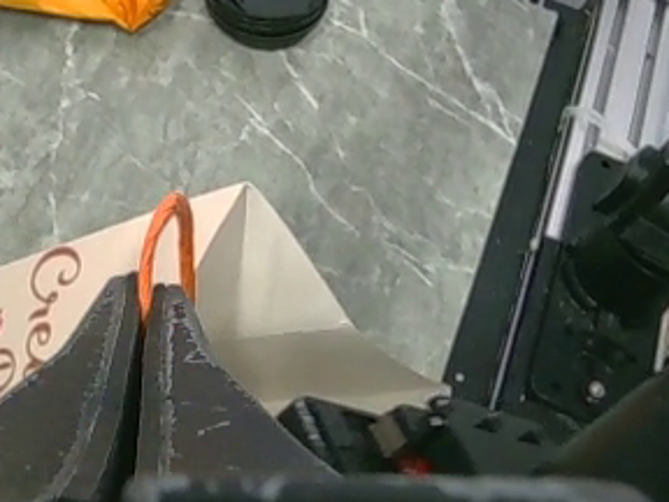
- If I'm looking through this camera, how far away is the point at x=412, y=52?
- 69.0 cm
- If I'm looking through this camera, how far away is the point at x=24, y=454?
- 7.6 cm
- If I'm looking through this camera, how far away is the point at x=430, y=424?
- 21.1 cm
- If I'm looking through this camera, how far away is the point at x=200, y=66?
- 63.4 cm
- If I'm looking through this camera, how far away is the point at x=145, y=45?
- 63.1 cm
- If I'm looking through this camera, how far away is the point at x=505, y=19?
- 73.2 cm
